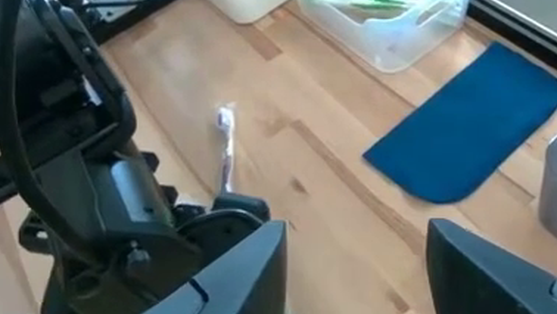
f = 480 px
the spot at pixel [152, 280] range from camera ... 0.226 m
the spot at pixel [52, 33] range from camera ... 0.220 m
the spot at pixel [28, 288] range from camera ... 0.472 m
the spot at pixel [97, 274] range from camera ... 0.216 m
